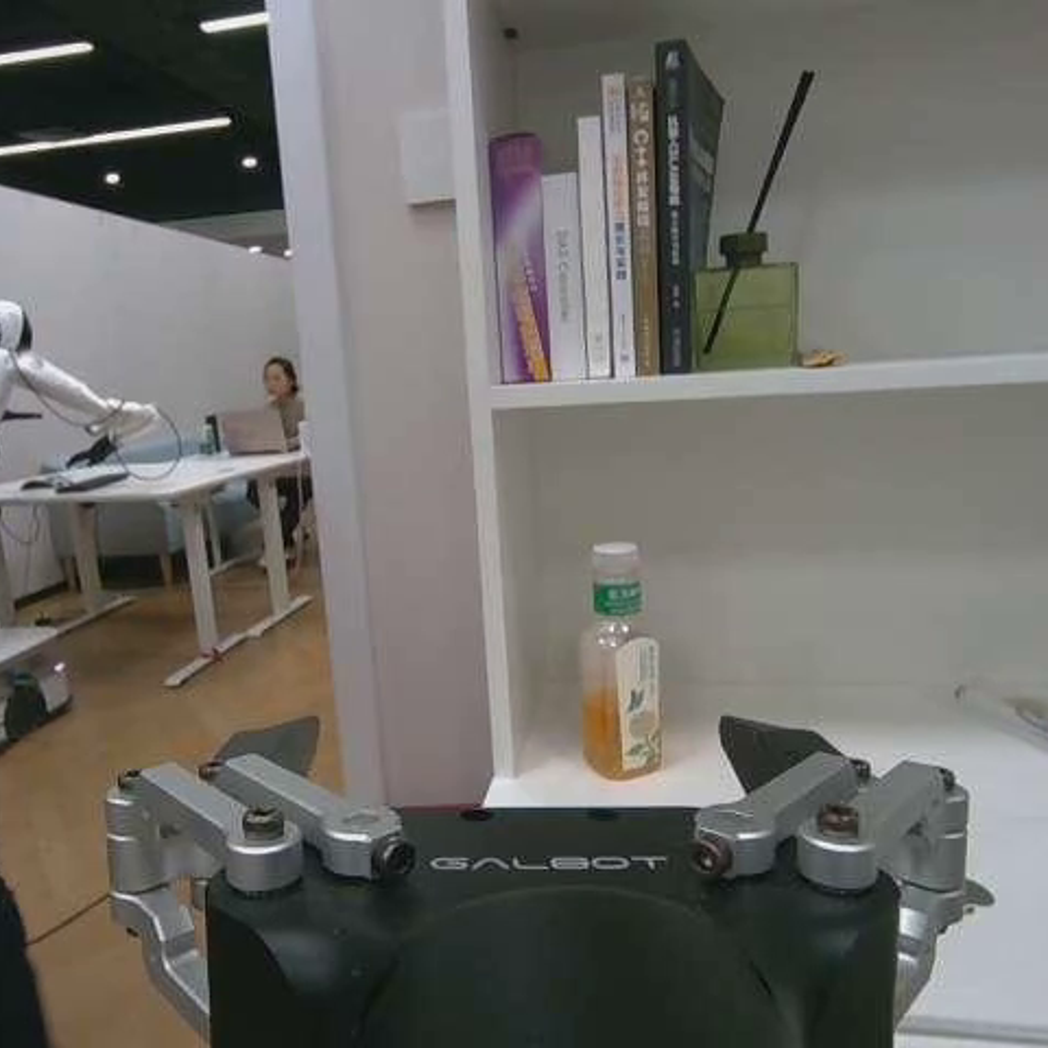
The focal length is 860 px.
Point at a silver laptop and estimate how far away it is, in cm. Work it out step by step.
Pixel: (247, 431)
Edges: (220, 437), (283, 428)
Apparent span = √((283 − 220)² + (437 − 428)²) = 64 px
Actual span ≈ 34.5 cm
Distance = focal length × actual span / apparent span = 860 × 34.5 / 64 = 463.6 cm
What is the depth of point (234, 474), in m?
3.568
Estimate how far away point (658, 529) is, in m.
0.931
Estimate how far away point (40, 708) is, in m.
2.799
